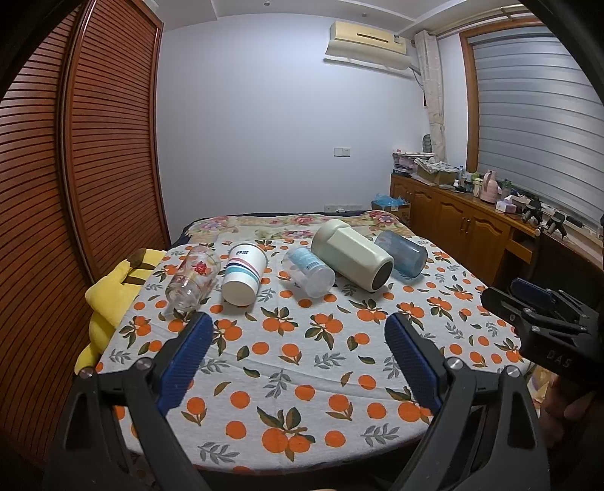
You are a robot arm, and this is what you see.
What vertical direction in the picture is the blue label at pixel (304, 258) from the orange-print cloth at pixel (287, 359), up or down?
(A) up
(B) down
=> A
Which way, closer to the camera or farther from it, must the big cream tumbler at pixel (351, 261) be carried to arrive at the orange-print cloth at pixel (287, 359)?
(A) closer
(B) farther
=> A
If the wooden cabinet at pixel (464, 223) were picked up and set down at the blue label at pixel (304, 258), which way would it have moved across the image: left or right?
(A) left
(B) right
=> A
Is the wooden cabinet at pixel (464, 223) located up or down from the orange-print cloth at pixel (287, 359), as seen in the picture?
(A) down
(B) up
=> B
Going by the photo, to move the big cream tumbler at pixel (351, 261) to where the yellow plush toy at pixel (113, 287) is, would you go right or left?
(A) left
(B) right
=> A
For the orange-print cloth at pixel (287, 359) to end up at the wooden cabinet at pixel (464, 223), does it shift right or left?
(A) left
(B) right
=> B
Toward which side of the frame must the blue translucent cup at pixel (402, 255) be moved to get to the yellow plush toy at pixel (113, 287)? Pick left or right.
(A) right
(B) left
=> B
